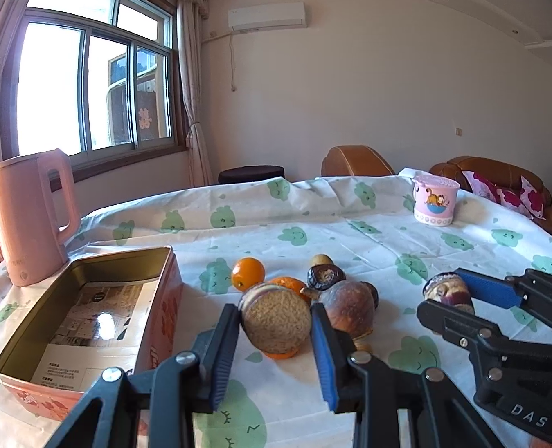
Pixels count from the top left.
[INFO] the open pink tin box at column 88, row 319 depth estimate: 0.202 m.
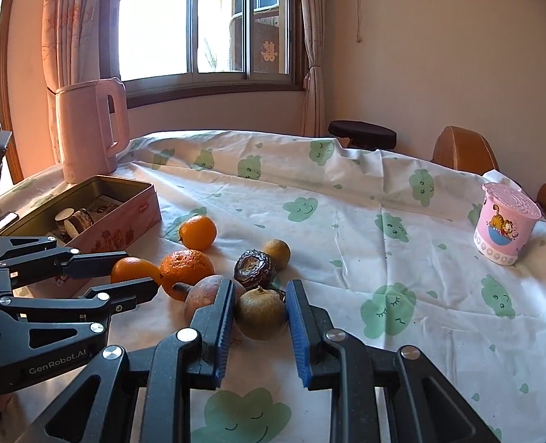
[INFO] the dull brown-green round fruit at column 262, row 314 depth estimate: 0.106 m.
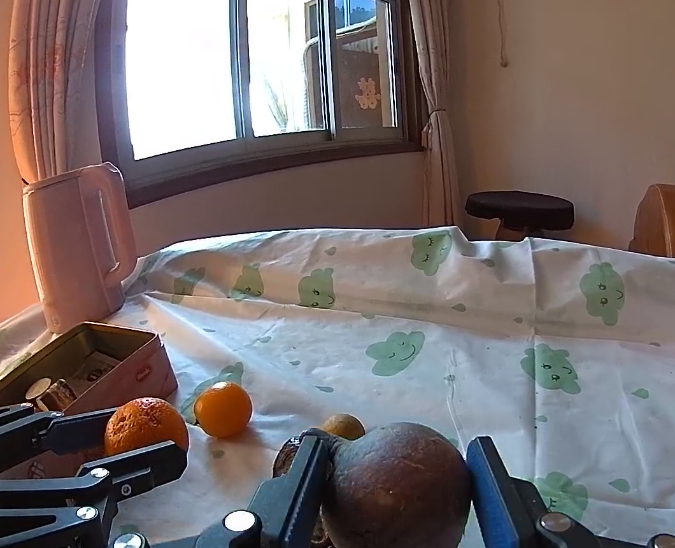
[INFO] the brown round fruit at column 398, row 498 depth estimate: 0.085 m.
